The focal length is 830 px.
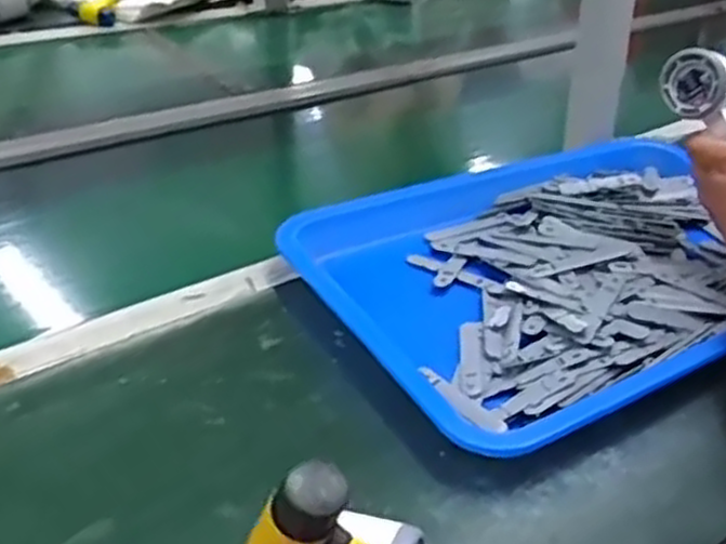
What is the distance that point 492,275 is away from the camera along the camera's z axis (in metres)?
0.715

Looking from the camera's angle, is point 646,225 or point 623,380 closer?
point 623,380

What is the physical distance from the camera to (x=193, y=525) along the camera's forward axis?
51.6 cm

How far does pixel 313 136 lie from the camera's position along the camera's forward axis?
2.136m

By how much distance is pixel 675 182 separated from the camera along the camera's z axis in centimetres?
85.0

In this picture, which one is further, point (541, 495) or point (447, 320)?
point (447, 320)

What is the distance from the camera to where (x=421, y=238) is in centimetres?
77.4

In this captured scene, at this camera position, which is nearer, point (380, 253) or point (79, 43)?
point (380, 253)

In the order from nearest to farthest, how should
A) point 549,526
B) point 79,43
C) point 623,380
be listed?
point 549,526, point 623,380, point 79,43

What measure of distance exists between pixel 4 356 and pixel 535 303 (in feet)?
1.287

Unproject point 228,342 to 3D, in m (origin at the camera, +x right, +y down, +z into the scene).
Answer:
(-0.099, 0.055, 0.664)

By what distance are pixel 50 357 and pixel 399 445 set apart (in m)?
0.262

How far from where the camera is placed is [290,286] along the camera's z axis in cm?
72.6

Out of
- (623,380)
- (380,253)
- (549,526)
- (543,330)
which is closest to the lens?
(549,526)

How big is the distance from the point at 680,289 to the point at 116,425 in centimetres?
44.4

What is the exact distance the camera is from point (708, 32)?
2.139 metres

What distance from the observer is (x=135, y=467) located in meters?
0.554

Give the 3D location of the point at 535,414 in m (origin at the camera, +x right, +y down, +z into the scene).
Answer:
(0.118, 0.098, 0.560)

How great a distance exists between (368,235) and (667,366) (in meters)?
0.287

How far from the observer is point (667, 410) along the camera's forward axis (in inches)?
22.96

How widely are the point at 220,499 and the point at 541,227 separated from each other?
0.386 m

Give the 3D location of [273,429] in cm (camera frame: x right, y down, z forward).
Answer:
(-5.8, 10.7, 57.9)

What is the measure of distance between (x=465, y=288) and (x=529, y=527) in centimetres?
25.5
